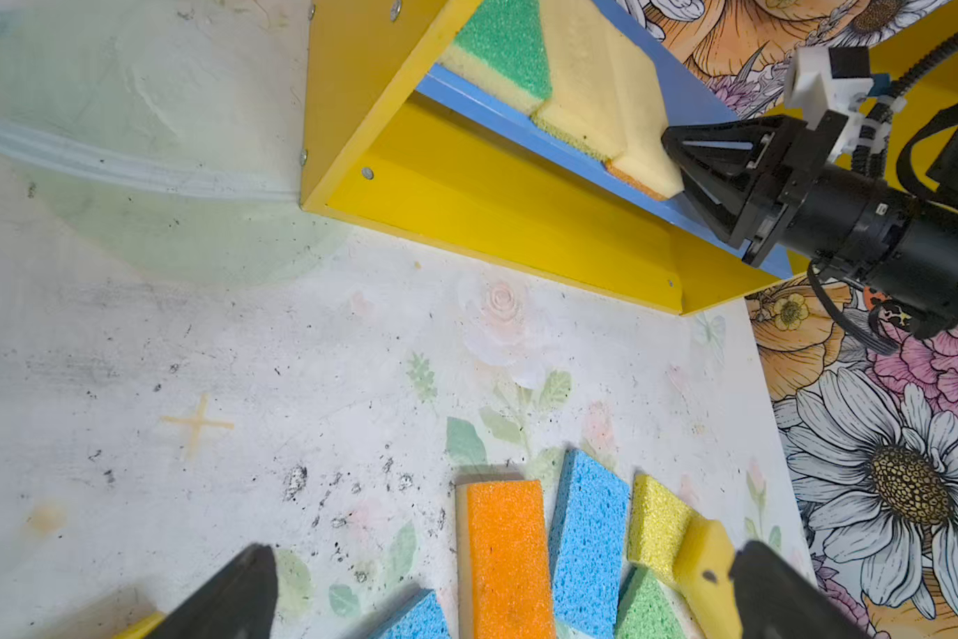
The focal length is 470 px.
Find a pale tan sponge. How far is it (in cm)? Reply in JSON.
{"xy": [643, 165], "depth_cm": 32.1}
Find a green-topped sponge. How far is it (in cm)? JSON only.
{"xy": [498, 57], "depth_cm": 23.9}
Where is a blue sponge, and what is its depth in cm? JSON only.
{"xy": [587, 534], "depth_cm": 38.6}
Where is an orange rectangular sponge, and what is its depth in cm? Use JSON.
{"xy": [507, 630], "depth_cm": 30.7}
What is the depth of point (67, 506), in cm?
20.6
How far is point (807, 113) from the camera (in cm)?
33.2
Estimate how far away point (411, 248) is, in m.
0.37
